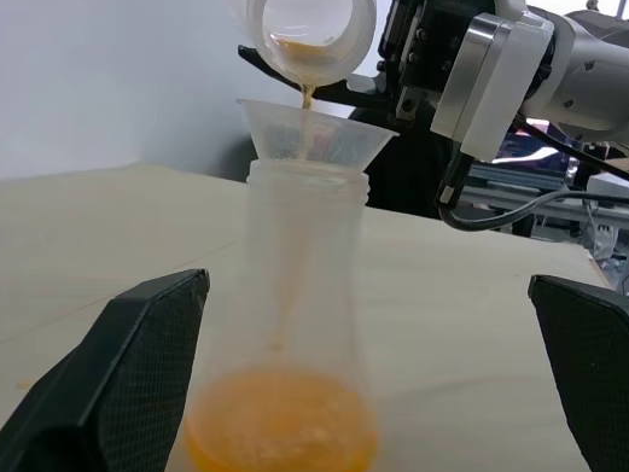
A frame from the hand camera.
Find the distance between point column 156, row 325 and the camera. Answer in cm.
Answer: 7.4 cm
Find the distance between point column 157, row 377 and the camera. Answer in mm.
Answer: 73 mm
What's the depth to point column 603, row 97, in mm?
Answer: 221 mm
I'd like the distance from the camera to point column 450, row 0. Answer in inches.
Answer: 8.1 in
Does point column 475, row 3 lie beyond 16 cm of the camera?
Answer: yes
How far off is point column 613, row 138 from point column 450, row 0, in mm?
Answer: 117 mm
